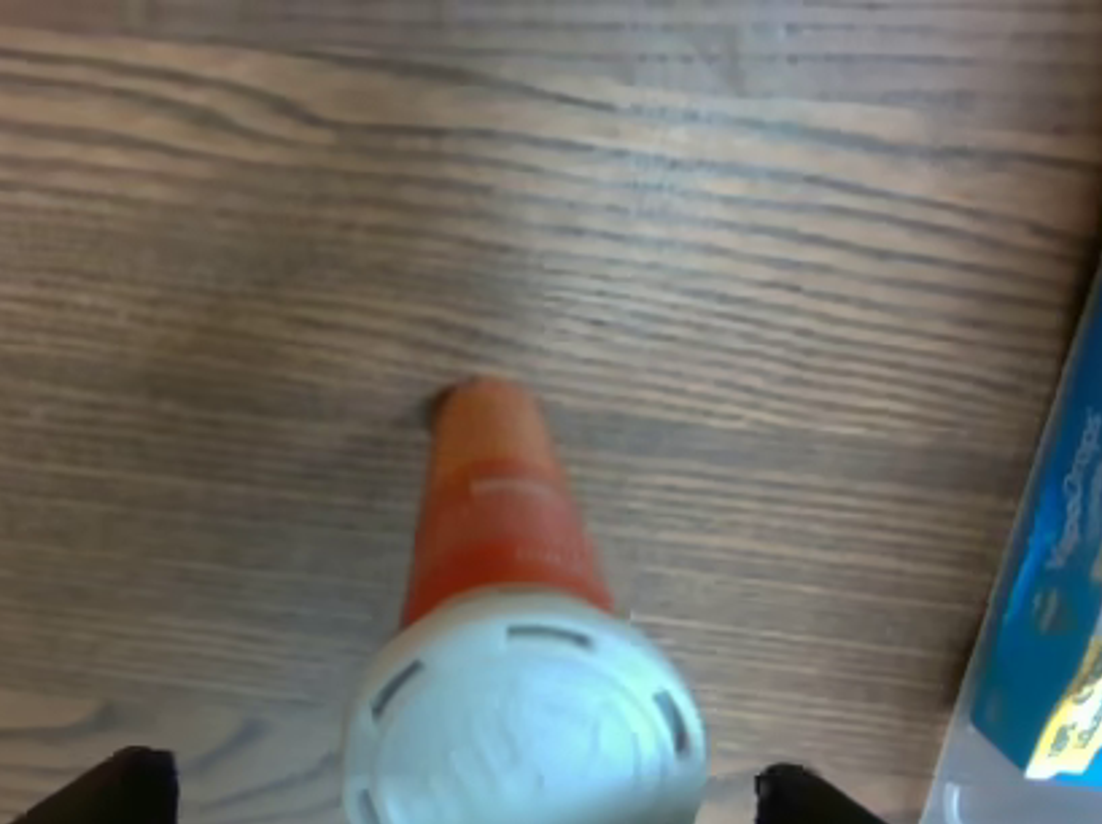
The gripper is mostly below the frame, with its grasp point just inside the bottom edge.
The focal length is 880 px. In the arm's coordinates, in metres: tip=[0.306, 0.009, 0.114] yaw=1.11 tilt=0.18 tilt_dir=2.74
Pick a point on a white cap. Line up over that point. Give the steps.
White cap: pixel (518, 755)
Where the gripper would land: (454, 796)
Gap right in the picture ≈ 0.006 m
Gap up in the picture ≈ 0.013 m
Picture right, in the arm's axes = (cos(yaw), sin(yaw)) = (cos(1.11), sin(1.11)) = (0.445, 0.896)
Picture up, in the arm's axes = (-sin(yaw), cos(yaw)) = (-0.896, 0.445)
Move = gap right × picture right + gap up × picture up = 0.006 × (0.445, 0.896) + 0.013 × (-0.896, 0.445) = (-0.009, 0.011) m
New position = tip + move = (0.306, 0.009) + (-0.009, 0.011) = (0.297, 0.020) m
Length of the move = √((-0.009)² + 0.011²) = 0.014 m
Already lined up (within 0.02 m)? 0.014 < 0.02, so yes
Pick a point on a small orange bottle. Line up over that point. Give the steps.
Small orange bottle: pixel (510, 647)
Where the gripper would land: (454, 796)
Gap right in the picture ≈ 0.005 m
Gap up in the picture ≈ 0.023 m
Picture right, in the arm's axes = (cos(yaw), sin(yaw)) = (cos(1.11), sin(1.11)) = (0.445, 0.896)
Picture up, in the arm's axes = (-sin(yaw), cos(yaw)) = (-0.896, 0.445)
Move = gap right × picture right + gap up × picture up = 0.005 × (0.445, 0.896) + 0.023 × (-0.896, 0.445) = (-0.018, 0.015) m
New position = tip + move = (0.306, 0.009) + (-0.018, 0.015) = (0.288, 0.024) m
Length of the move = √((-0.018)² + 0.015²) = 0.023 m
Already lined up (within 0.02 m)? 0.023 ≥ 0.02, so no
